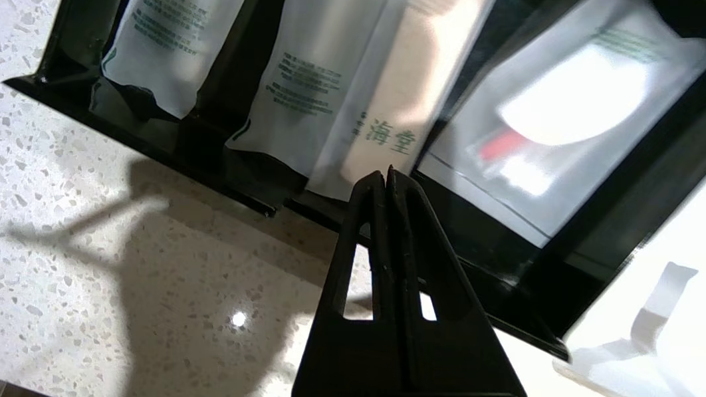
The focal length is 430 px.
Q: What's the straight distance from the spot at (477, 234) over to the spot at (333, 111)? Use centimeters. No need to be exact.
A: 8 cm
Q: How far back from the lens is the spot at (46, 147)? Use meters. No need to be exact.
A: 0.18 m
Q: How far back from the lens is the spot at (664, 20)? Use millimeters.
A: 151 mm
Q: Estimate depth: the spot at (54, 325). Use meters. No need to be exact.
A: 0.20 m
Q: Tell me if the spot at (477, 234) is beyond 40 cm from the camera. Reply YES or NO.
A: NO
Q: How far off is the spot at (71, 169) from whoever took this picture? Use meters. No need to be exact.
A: 0.18 m
